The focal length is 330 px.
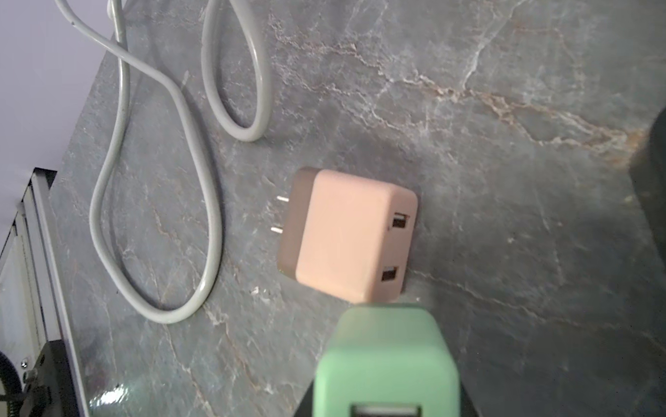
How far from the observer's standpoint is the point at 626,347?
0.082m

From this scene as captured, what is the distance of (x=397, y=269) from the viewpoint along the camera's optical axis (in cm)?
12.0

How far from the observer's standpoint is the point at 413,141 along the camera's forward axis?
0.429ft

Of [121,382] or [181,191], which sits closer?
[181,191]

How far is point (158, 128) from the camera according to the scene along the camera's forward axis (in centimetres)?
27.7

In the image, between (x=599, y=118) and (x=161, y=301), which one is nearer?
(x=599, y=118)

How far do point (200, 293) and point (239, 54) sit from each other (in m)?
0.138

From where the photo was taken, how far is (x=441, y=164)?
4.81 inches

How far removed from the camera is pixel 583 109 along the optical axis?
0.093 metres

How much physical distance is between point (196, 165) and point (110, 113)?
0.186m

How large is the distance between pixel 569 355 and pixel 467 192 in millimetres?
56

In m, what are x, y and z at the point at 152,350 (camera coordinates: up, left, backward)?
(-0.087, 0.116, -0.244)

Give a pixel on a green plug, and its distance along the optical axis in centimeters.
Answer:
(386, 373), 5.7 centimeters

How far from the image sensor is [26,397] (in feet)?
1.086

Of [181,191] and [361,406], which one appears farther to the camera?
[181,191]

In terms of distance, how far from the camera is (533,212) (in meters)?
0.100

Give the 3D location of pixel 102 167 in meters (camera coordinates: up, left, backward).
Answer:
(0.036, 0.208, -0.342)

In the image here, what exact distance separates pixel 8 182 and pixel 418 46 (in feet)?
1.777
